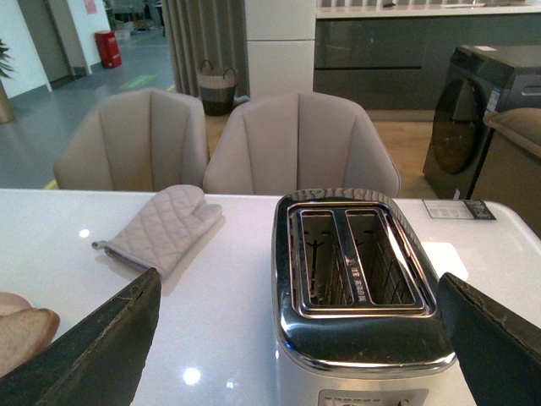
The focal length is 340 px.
Measured from the camera, the point at (224, 229) is 69.1 centimetres away.
Judging by eye, the toaster located at (355, 347) is 25.3 centimetres from the camera.
The point at (177, 324) sits 49.8 centimetres from the camera.
Ranking the point at (147, 238) and the point at (275, 266) by depth, the farther comes out as the point at (147, 238).
The estimated distance from the point at (62, 310) to the toaster located at (355, 347) is 47.3 centimetres.
In the real scene, the point at (224, 229) and the point at (275, 266) are separated by 37.5 centimetres, point to point.
Between the point at (62, 310) and the point at (402, 260), the greater distance from the camera belongs to the point at (62, 310).
